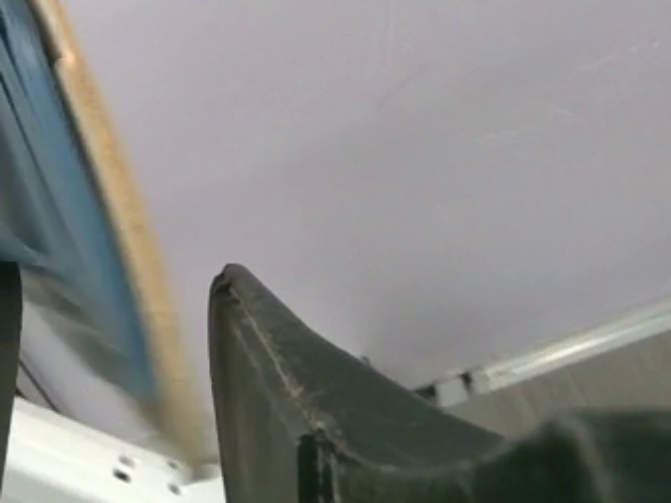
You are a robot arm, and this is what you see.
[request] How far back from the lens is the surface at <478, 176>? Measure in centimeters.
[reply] 73.5
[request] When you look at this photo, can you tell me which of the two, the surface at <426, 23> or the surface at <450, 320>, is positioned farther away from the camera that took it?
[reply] surface at <450, 320>
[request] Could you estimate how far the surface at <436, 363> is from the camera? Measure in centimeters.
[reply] 82.3
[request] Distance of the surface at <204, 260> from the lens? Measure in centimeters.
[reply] 76.4
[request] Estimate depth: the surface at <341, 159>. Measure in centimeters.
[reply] 72.2
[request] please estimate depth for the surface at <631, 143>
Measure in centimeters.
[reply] 72.7
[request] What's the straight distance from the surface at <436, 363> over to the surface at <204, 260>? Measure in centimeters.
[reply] 22.5
